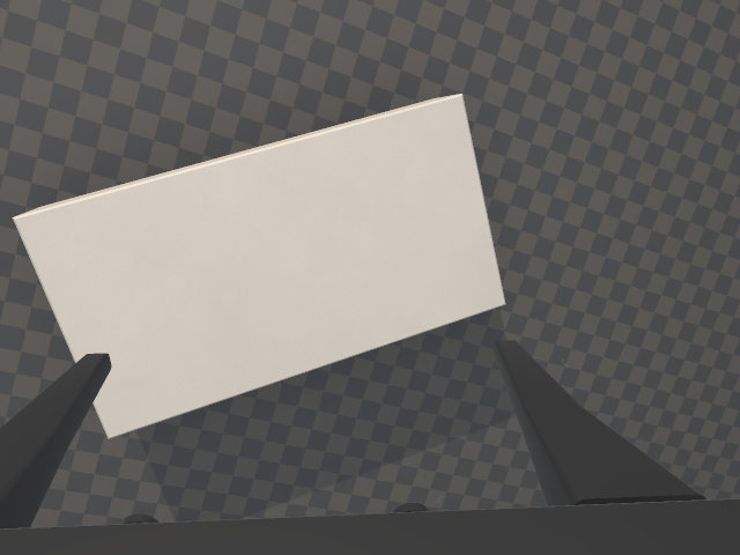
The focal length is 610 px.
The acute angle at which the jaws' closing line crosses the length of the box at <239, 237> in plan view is 14 degrees.
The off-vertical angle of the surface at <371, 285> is 90 degrees.
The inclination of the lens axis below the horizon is 72 degrees.
